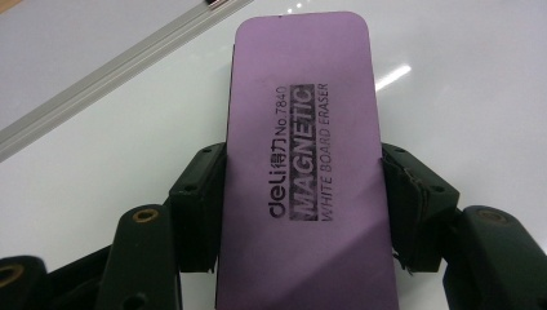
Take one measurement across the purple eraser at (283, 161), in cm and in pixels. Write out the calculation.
Physical size ≈ 4.5 cm
Opposite edges: (227, 161), (379, 161)
Apparent size = 379 − 227 = 152 px
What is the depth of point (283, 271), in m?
0.073
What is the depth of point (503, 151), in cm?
10.9
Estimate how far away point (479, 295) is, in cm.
5.4
